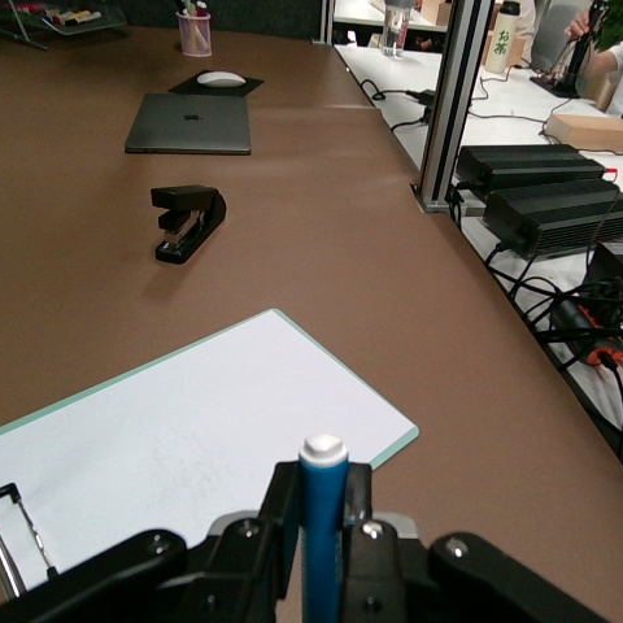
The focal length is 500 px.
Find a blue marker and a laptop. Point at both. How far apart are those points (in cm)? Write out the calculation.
Blue marker: pixel (322, 457), depth ≈ 15.1 cm
Laptop: pixel (171, 123), depth ≈ 95.0 cm
Gap across the image ≈ 53.1 cm
Depth gap = 95.0 − 15.1 = 79.9 cm
Distance = √(gap across the image² + depth gap²) = √(53.1² + 79.9²) = 95.9 cm
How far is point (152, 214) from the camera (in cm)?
69.9
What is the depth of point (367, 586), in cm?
9.3
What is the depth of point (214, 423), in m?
0.431
